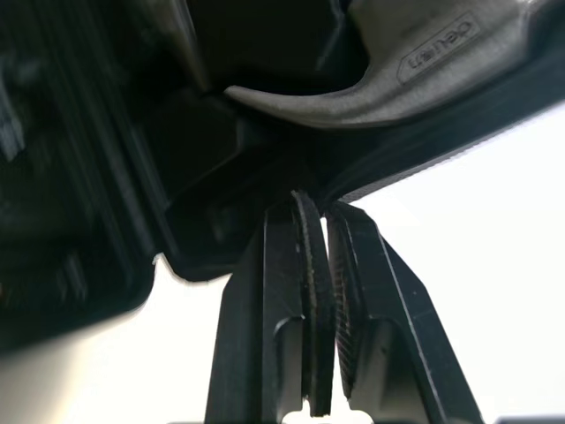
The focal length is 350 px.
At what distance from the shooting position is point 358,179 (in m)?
0.086

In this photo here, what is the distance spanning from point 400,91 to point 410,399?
0.060 metres

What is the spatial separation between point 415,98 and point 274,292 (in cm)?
5.0

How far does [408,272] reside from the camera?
67 mm

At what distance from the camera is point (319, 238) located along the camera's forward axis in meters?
0.072

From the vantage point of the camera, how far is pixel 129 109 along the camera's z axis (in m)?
0.113

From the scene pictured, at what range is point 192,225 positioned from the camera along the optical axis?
4.29 inches

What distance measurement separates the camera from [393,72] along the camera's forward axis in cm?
7.5

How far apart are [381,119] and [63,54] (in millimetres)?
98

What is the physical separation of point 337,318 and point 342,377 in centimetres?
1.3

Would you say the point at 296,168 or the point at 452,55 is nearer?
the point at 452,55

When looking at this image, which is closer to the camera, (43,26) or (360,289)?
(360,289)

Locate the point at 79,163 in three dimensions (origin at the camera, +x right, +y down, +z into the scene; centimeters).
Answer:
(-6.3, -1.6, 10.5)

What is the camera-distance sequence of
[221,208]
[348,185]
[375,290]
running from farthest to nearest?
[221,208] > [348,185] > [375,290]

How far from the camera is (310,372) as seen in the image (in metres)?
0.062

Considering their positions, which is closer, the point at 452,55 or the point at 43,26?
the point at 452,55

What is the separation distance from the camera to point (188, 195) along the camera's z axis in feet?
0.352

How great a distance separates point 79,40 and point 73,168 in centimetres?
4.1

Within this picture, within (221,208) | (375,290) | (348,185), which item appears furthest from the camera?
(221,208)

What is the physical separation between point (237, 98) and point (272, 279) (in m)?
0.058

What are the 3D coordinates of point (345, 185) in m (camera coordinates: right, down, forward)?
(0.016, -0.007, 0.088)

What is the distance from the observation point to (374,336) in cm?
5.9

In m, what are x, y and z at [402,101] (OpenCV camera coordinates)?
(0.025, -0.024, 0.074)
